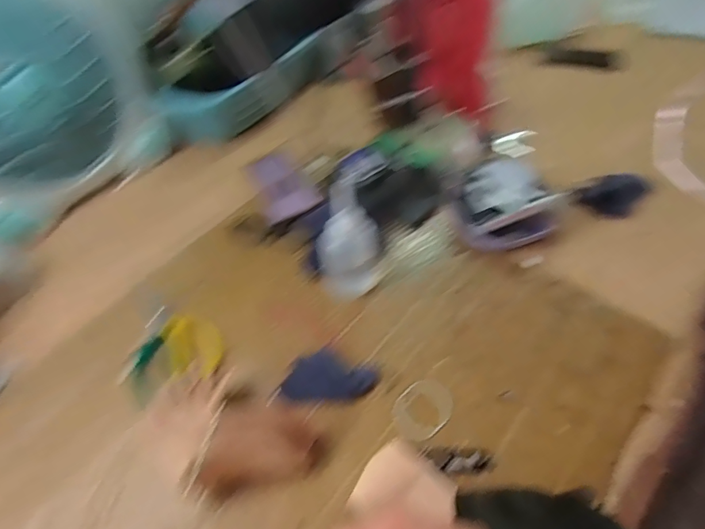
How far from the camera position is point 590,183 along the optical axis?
691 mm

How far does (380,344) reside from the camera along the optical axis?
0.546 meters

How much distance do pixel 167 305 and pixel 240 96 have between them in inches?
14.70

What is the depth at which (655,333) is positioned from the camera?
1.776 feet

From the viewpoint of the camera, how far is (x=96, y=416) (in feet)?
1.778

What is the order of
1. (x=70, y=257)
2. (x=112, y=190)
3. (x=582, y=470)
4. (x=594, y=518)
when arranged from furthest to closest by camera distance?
(x=112, y=190), (x=70, y=257), (x=582, y=470), (x=594, y=518)

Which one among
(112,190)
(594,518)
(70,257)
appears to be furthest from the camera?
(112,190)

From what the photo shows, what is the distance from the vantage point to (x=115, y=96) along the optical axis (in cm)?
73.6

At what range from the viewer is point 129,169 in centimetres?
76.4

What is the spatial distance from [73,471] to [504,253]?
59.1 cm

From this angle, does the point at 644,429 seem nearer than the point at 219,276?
Yes

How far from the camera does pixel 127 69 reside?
2.402 feet

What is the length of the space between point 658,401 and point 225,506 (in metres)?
0.469

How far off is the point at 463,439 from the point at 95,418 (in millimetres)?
431

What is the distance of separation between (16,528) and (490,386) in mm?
516

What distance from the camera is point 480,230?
622mm

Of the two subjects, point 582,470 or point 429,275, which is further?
point 429,275

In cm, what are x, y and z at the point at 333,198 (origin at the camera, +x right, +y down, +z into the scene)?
(-2.2, -7.5, 50.9)

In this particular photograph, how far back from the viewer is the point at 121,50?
719mm

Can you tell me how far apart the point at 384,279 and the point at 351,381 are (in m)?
0.152

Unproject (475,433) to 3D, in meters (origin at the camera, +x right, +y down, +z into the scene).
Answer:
(0.131, 0.179, 0.476)

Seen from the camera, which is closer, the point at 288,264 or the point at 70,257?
the point at 288,264

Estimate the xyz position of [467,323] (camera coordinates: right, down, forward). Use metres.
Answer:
(0.143, 0.074, 0.560)
